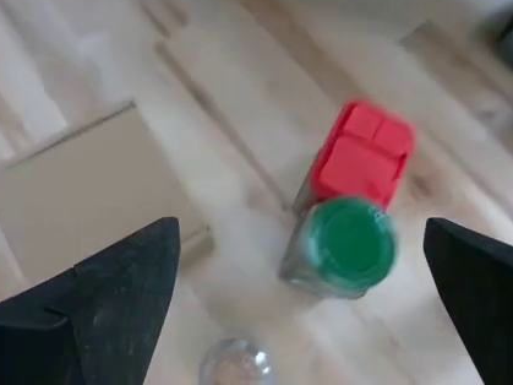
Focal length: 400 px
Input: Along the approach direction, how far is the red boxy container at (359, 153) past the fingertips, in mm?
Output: 121 millimetres along the approach axis.
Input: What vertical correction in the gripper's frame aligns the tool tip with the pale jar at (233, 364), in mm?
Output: Shift 119 millimetres down.
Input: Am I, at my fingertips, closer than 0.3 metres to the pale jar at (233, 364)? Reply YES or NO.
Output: YES
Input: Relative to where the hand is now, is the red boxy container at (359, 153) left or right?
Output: I'm going with right.
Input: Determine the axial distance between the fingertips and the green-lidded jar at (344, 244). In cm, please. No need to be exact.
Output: Looks like 7 centimetres.
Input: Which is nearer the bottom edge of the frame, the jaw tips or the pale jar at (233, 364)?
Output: The pale jar at (233, 364) is nearer the bottom of the frame than the jaw tips.
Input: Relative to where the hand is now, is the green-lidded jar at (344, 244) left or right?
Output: My answer: right.
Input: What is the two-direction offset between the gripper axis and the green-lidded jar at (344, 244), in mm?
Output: You'd move 25 millimetres right and 43 millimetres down.
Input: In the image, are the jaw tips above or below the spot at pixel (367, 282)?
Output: The jaw tips appear above the spot at pixel (367, 282) in the image.
